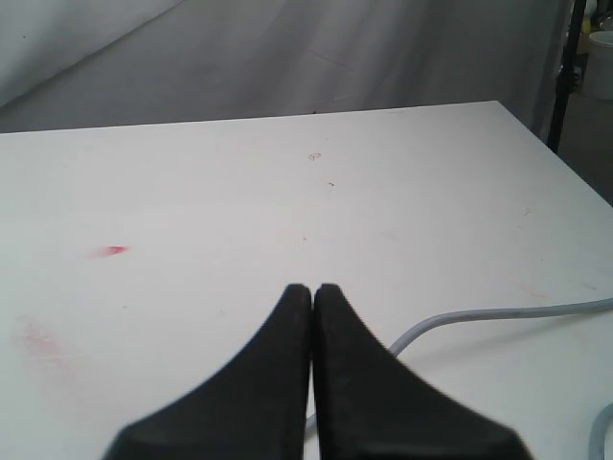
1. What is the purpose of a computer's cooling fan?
It moves air through the computer to prevent its components from overheating.
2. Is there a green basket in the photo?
No, there is no green basket in the photo.
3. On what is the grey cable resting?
On the white table.
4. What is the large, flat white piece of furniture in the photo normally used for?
It is normally used as a surface on which to place objects or carry out work.
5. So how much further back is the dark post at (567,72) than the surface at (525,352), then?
64.1 centimeters.
